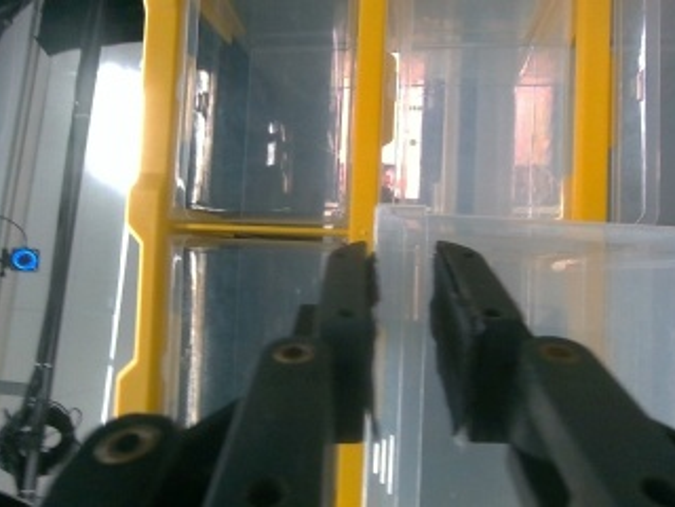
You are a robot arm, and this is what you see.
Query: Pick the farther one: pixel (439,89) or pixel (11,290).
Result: Pixel (11,290)
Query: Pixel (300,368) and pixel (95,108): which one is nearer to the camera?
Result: Pixel (300,368)
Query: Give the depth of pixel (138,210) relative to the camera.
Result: 203 mm
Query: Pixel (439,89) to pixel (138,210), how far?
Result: 141 mm
